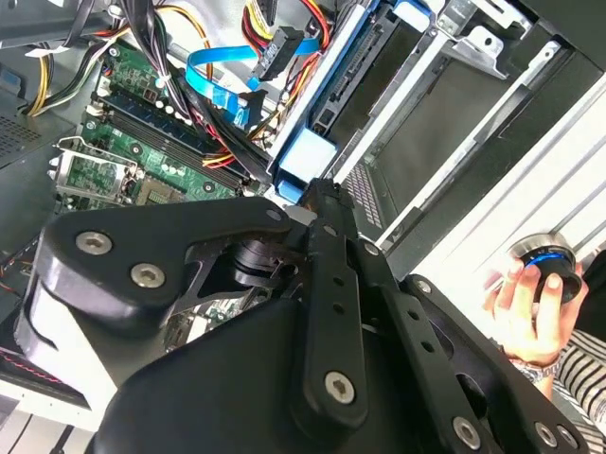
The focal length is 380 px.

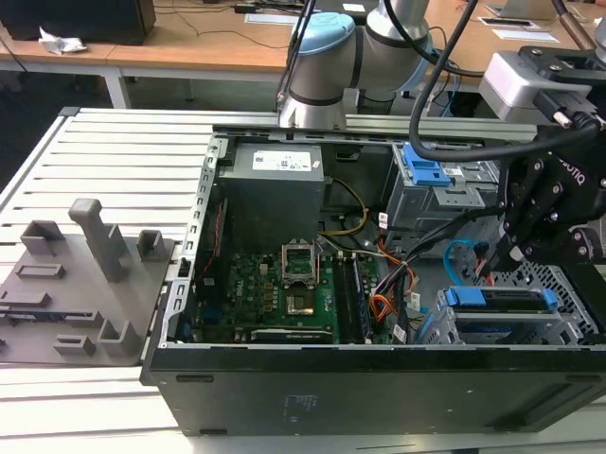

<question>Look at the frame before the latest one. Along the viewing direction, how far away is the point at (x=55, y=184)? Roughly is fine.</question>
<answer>36 centimeters</answer>
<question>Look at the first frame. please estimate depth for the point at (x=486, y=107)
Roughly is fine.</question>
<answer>21 centimeters</answer>
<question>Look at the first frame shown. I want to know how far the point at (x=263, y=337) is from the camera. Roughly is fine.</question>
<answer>7 centimeters</answer>
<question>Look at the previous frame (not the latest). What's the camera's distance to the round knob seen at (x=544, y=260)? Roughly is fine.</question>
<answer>39 centimeters</answer>
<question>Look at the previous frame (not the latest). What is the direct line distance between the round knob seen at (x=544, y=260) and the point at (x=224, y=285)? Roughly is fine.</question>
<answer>39 centimeters</answer>
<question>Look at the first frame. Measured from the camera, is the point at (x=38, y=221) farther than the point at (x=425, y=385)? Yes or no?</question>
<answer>yes</answer>
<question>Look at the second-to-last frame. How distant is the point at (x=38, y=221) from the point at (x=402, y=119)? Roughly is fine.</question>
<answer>38 centimeters</answer>
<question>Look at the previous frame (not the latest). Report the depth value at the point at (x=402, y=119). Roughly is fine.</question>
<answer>34 centimeters</answer>
